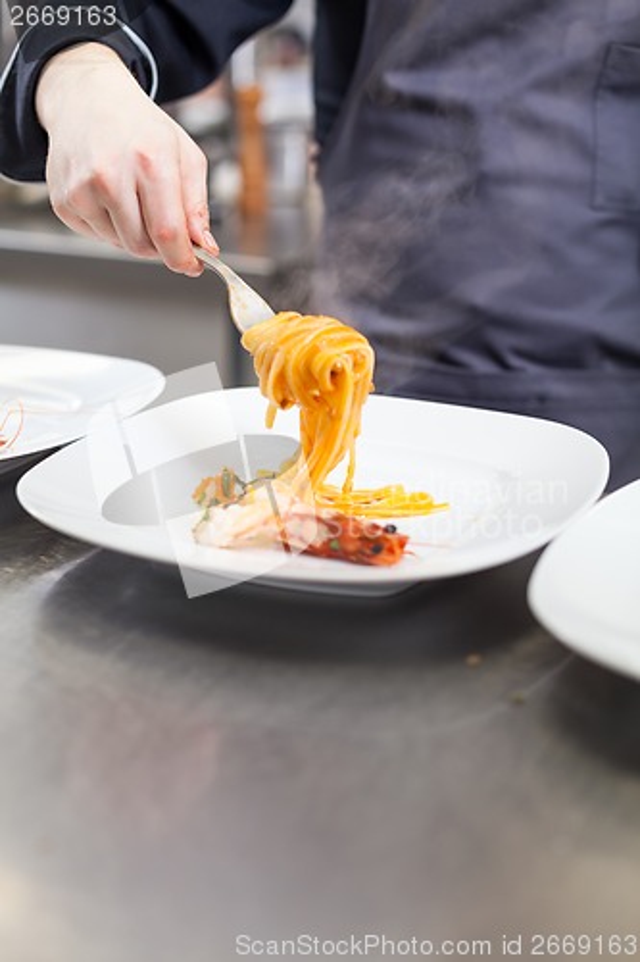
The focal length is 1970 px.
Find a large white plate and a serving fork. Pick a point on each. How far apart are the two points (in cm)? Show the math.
Large white plate: pixel (393, 447), depth ≈ 97.0 cm
Serving fork: pixel (237, 293), depth ≈ 98.0 cm
Offset across the image ≈ 10.9 cm
Depth offset = 98.0 - 97.0 = 1.0 cm
Total distance = √(offset across the image² + depth offset²) = √(10.9² + 1.0²) = 10.9 cm
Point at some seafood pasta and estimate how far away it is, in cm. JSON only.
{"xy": [325, 408], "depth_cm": 95.1}
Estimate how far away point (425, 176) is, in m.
1.22
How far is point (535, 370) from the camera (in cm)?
122.1
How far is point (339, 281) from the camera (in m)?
1.30
